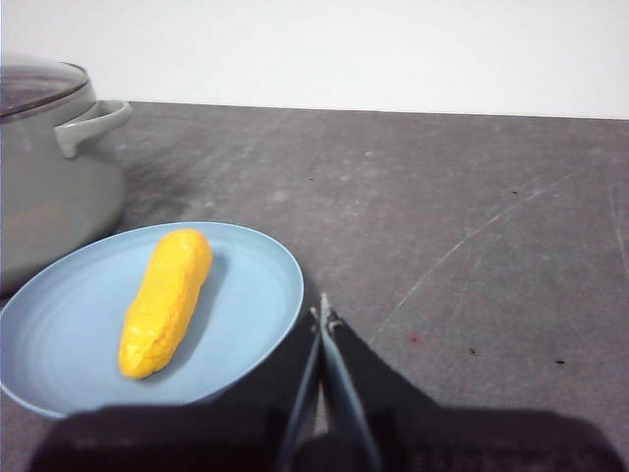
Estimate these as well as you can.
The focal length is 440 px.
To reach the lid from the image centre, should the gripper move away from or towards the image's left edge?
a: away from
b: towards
b
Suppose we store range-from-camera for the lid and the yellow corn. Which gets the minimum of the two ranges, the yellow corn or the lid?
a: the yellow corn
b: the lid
a
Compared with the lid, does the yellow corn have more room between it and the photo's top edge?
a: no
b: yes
b
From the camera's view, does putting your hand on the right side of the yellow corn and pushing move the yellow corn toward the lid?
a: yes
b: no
a
